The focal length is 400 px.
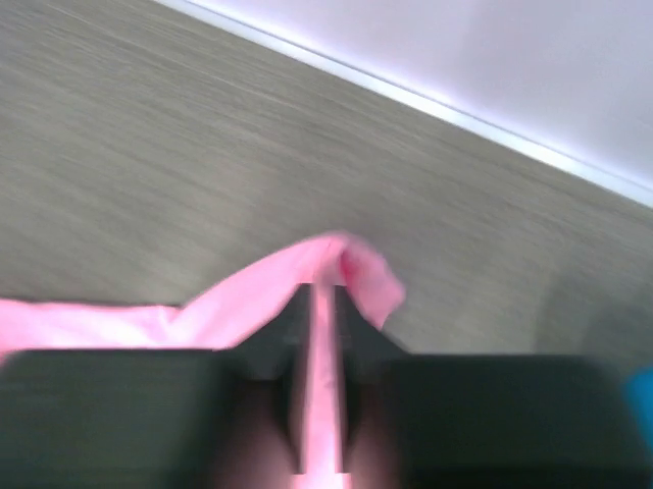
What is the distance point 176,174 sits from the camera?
13.21 inches

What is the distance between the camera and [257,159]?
33.0 cm

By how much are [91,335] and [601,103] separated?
0.419 meters

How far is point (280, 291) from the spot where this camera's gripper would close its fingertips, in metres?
0.164

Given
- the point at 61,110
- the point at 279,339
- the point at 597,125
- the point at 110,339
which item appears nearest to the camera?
the point at 279,339

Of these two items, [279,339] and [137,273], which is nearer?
[279,339]

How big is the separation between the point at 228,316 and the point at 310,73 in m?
0.210

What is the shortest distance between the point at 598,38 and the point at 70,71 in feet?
1.361

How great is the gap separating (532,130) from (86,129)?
373mm

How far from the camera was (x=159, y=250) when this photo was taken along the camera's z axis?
13.00 inches

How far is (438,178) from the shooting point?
12.33 inches

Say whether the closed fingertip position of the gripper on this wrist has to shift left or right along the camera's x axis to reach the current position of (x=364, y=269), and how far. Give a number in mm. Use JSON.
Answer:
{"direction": "right", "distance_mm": 31}

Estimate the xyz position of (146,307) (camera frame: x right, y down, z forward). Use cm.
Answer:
(-14.8, 5.1, 32.4)

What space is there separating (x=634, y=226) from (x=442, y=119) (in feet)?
0.537

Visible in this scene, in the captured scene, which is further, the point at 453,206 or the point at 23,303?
the point at 23,303

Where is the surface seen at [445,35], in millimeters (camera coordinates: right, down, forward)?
(84, -150, 284)

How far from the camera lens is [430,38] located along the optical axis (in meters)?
0.290

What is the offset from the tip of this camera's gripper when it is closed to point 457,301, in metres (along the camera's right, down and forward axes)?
(0.101, 0.025, 0.153)

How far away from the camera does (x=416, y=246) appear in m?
0.310

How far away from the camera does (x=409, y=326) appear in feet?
0.998

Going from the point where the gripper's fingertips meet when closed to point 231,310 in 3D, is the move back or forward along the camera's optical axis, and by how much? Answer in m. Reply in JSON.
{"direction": "forward", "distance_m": 0.160}

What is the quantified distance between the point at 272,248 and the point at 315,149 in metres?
0.088

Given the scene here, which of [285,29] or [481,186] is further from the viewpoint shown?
[285,29]

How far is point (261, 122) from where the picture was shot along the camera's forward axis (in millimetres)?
333

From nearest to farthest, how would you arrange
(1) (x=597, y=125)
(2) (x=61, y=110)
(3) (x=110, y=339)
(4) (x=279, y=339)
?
(4) (x=279, y=339) < (1) (x=597, y=125) < (3) (x=110, y=339) < (2) (x=61, y=110)

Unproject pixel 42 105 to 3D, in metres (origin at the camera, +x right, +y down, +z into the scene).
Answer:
(-0.257, -0.125, 0.355)

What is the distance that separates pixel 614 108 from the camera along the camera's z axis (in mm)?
267
